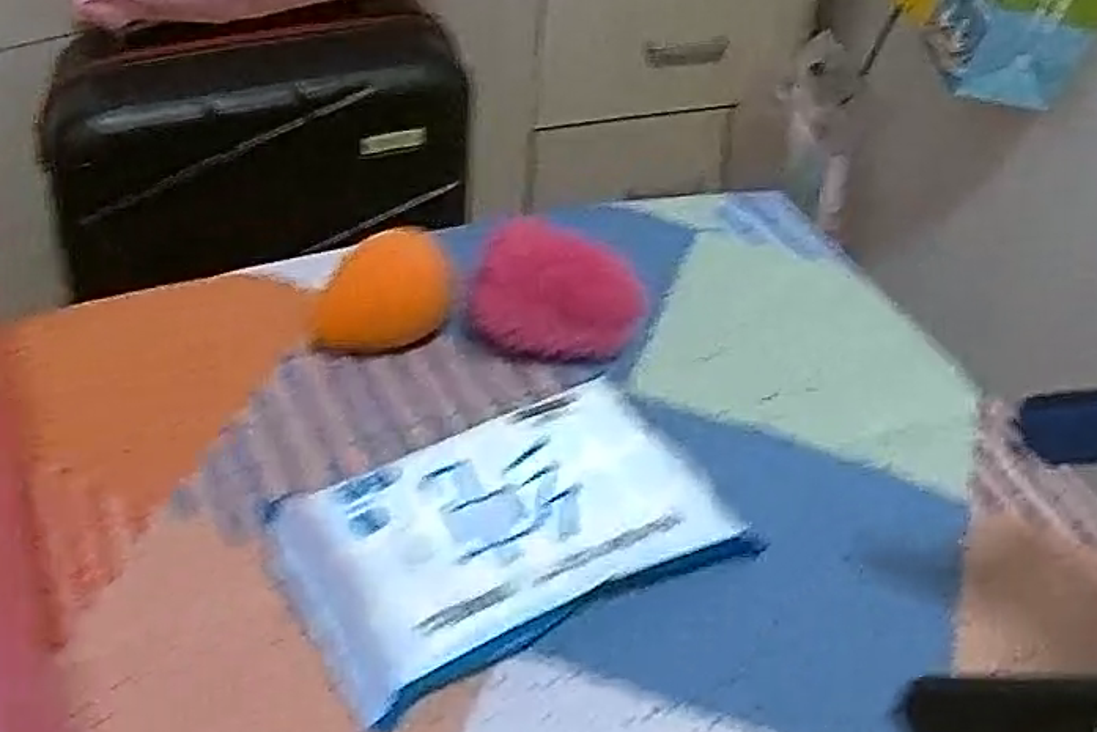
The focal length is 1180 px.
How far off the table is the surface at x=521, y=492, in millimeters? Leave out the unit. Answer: 21
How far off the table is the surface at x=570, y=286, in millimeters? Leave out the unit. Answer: 33
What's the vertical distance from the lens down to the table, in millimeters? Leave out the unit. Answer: 257
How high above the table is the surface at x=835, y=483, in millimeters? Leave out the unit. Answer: 0
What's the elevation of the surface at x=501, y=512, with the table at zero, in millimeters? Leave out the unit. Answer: 21
